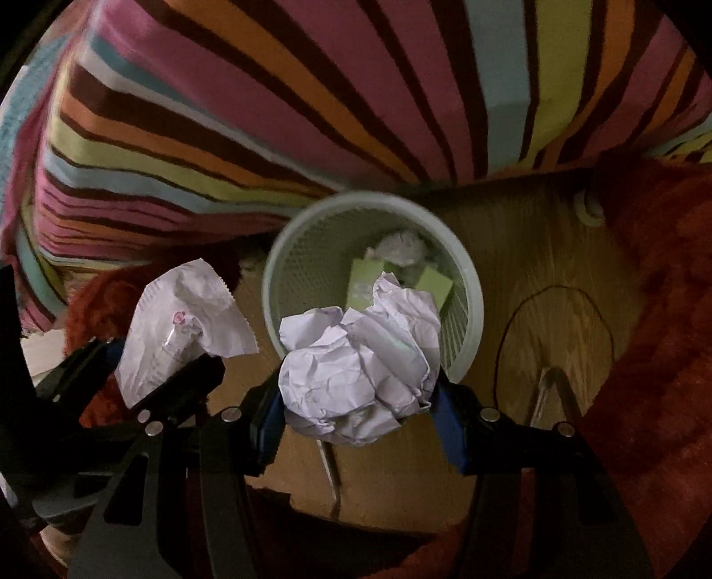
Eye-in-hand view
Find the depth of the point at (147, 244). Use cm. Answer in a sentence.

The range from the camera to the point at (147, 244) is 25.3 cm.

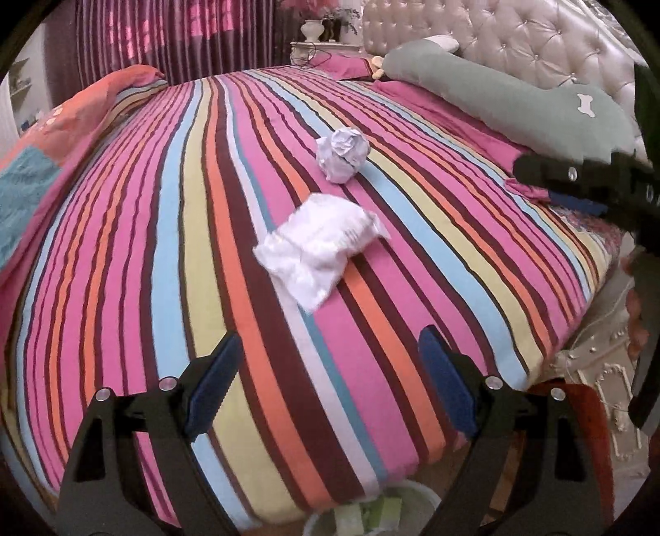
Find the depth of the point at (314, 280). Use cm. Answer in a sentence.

The range from the camera to the point at (314, 280) is 20.4 cm.

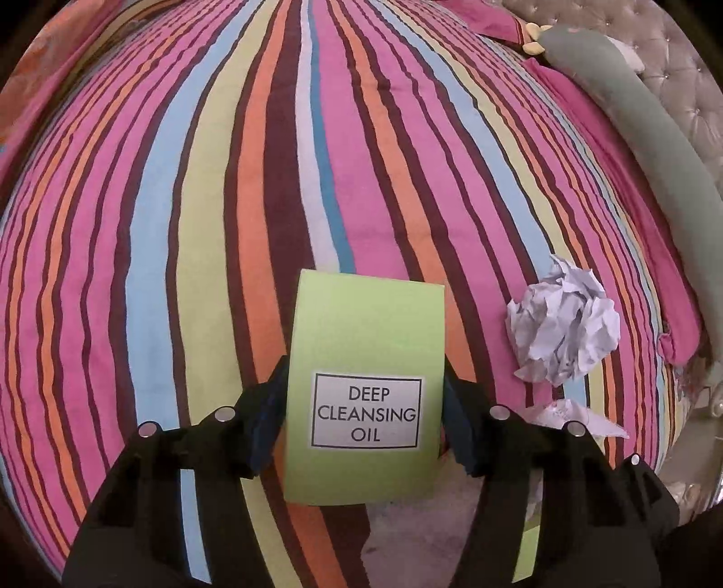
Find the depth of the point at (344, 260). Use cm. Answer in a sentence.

The range from the camera to the point at (344, 260) is 15.1 cm.

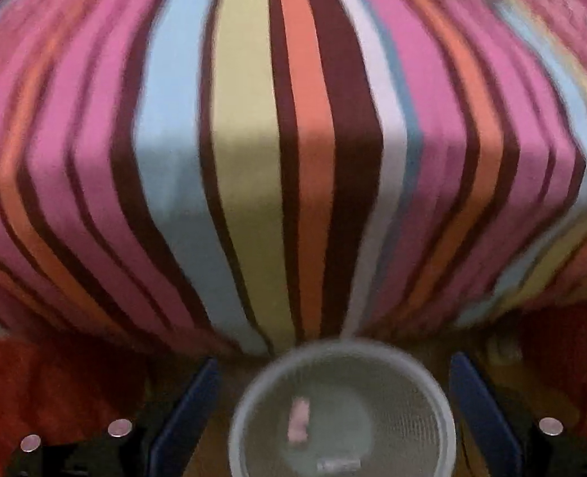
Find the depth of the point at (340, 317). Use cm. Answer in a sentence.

The range from the camera to the point at (340, 317) is 30.8 cm.

